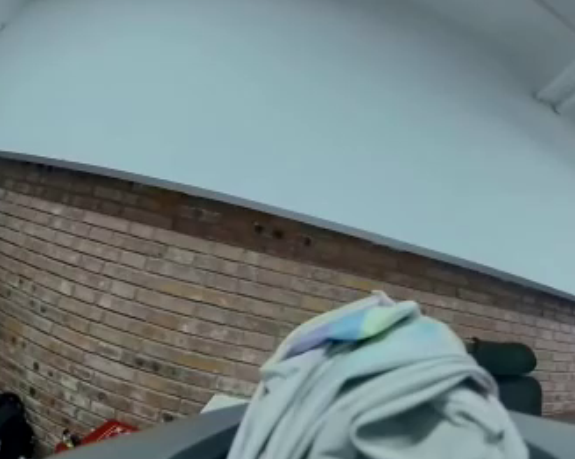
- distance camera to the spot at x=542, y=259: 93.6 centimetres
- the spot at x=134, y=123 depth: 107.8 centimetres
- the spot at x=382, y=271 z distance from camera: 104.0 centimetres
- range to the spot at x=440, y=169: 104.9 centimetres
